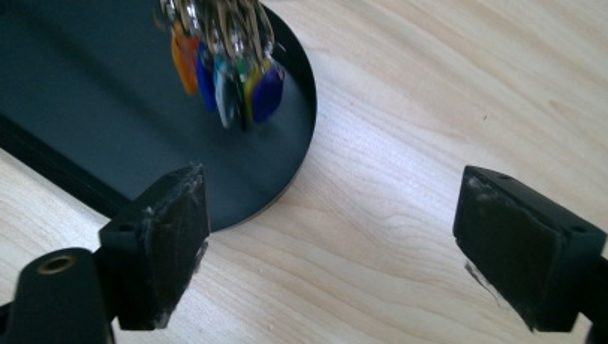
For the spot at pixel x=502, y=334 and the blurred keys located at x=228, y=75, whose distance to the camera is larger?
The spot at pixel x=502, y=334
